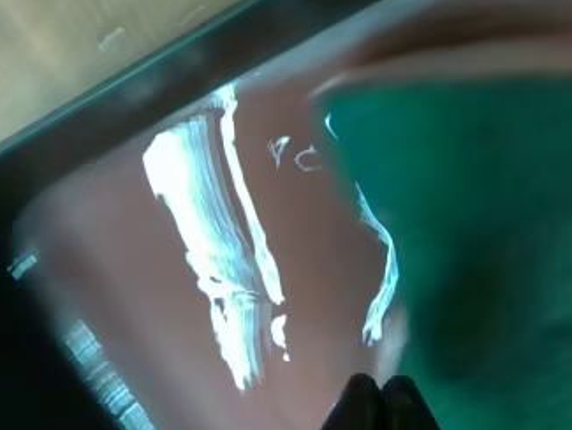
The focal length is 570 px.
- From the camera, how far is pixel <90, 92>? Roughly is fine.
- 14cm
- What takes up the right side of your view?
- It is a large, blurry green thing, though what exactly it is isn't clear.
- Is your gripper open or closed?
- It looks closed, with the two dark fingertips touching or nearly touching.
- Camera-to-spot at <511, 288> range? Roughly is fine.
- 12cm
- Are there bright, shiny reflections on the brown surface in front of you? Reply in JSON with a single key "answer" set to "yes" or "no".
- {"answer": "yes"}
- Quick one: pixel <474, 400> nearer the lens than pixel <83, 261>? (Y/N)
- Y
